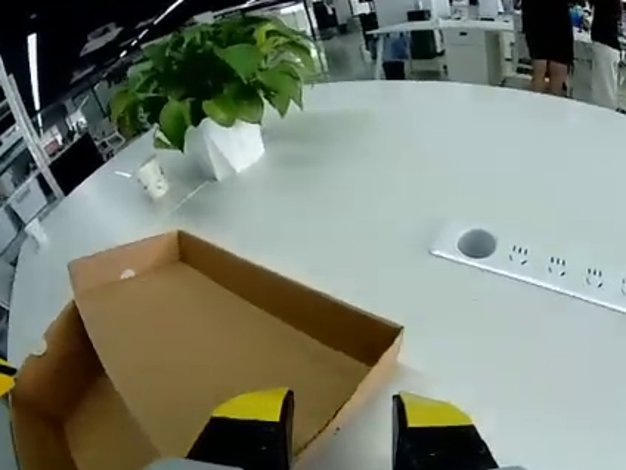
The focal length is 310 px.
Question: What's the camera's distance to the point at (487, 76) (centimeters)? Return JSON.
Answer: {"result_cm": 225.8}

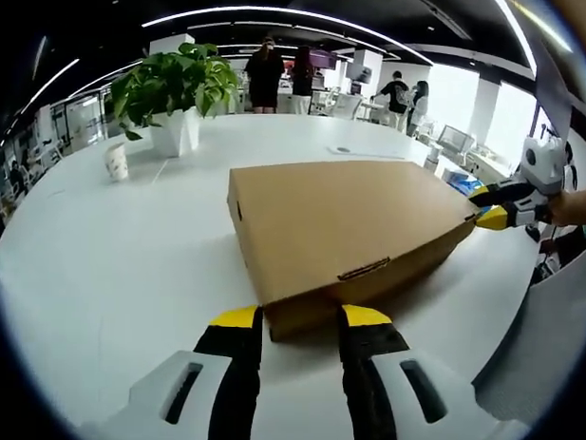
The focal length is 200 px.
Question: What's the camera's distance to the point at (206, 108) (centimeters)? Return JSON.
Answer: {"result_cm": 34.1}

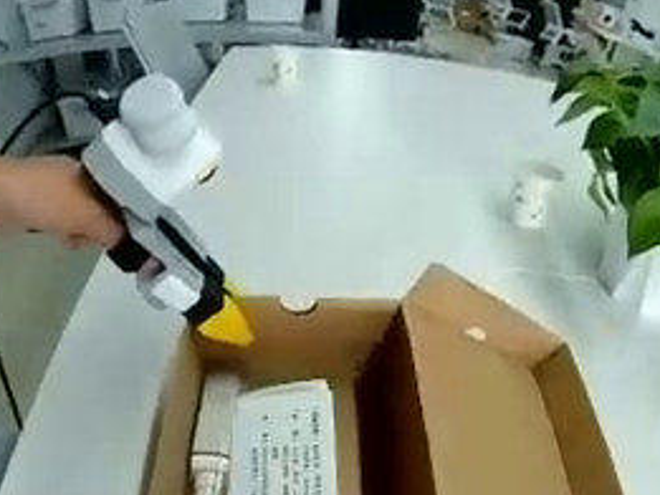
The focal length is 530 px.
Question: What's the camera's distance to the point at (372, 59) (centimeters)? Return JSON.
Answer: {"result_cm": 149.0}

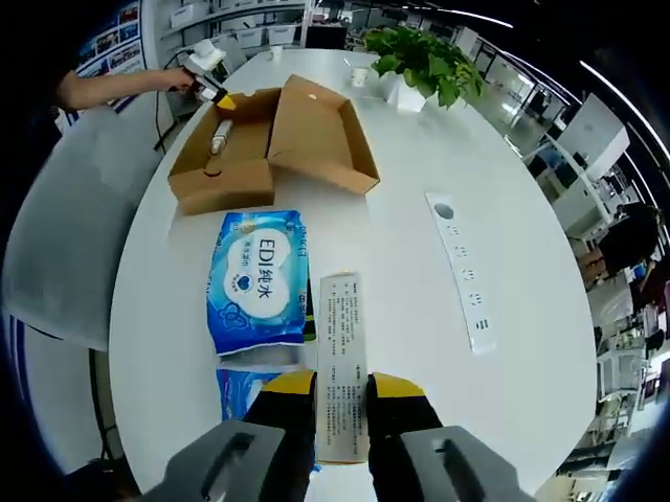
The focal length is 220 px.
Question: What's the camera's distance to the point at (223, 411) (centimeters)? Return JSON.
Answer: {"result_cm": 16.7}

